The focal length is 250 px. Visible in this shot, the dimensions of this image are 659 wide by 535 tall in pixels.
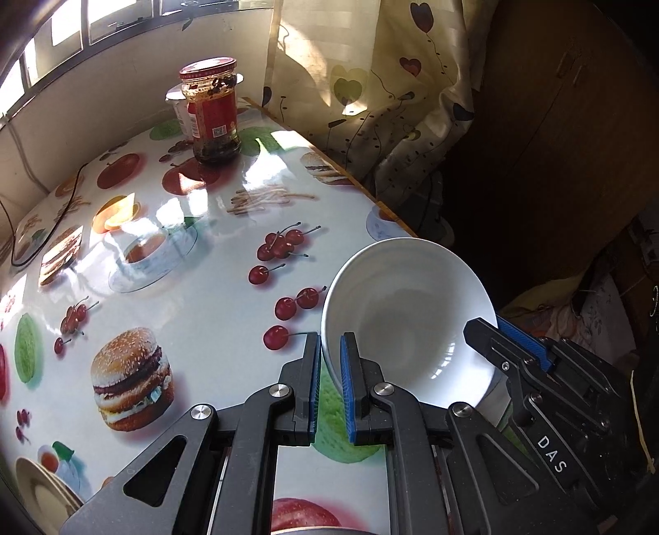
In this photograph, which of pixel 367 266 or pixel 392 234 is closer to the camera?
pixel 367 266

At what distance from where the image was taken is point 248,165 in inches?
11.27

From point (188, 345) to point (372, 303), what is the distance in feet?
0.48

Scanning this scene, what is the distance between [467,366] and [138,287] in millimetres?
278

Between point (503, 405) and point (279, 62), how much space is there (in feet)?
1.92

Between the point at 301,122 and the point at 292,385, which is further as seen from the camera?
the point at 301,122

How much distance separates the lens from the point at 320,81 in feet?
1.11

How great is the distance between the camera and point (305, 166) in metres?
0.29

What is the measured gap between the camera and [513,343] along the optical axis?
110 mm

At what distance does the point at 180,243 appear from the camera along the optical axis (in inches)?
8.66

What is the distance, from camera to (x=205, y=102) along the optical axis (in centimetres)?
20.0

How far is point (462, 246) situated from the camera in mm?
862

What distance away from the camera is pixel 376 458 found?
15.4cm

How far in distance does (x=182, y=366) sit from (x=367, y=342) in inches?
5.65

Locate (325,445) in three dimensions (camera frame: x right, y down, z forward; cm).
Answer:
(-0.2, 12.4, 15.6)

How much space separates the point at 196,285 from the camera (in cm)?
20.2

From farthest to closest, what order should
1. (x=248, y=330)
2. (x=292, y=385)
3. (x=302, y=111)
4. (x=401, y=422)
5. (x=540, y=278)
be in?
1. (x=540, y=278)
2. (x=302, y=111)
3. (x=248, y=330)
4. (x=292, y=385)
5. (x=401, y=422)

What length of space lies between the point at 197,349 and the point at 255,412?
13.9cm

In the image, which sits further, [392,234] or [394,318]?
[392,234]

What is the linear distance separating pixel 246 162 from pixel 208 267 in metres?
0.16

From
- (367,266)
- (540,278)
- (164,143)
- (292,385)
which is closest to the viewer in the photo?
(292,385)

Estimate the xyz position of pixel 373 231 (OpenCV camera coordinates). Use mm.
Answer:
(46, -45, 252)

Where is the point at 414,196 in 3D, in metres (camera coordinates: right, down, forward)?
(0.212, -0.195, 0.569)
